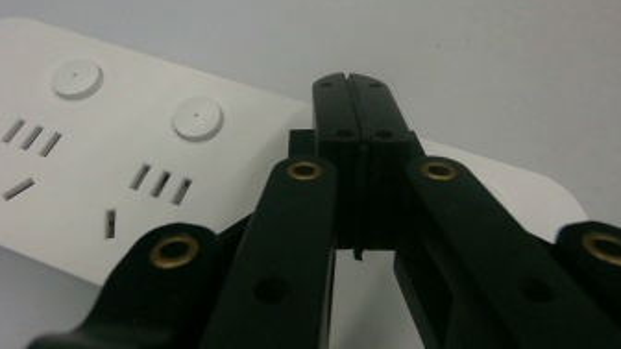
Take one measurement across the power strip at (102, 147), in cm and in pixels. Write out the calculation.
True span ≈ 6.8 cm
Endpoints: (66, 270), (132, 52)
Span in pixels = √((132 - 66)² + (270 - 52)²) = 228 px
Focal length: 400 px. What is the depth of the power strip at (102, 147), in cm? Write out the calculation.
Depth = focal length · true span / span in pixels = 400 · 6.8 / 228 = 11.9 cm
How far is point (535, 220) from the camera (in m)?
0.11
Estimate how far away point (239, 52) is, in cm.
17.2
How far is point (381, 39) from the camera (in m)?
0.18
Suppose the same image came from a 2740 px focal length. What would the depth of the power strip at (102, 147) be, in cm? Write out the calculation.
Depth = focal length · true span / span in pixels = 2740 · 6.8 / 228 = 81.7 cm
